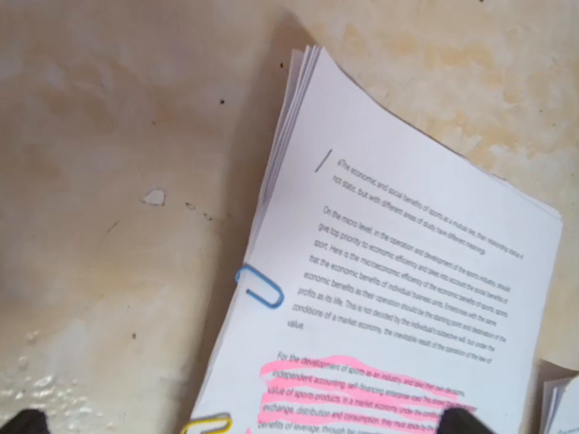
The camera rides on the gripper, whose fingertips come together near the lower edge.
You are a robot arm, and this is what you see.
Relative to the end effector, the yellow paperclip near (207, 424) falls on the left.
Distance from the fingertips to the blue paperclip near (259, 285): 66 mm.
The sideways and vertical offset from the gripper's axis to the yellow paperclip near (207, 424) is 12 mm left and 51 mm down.
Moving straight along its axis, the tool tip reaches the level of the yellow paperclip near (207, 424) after 38 mm.
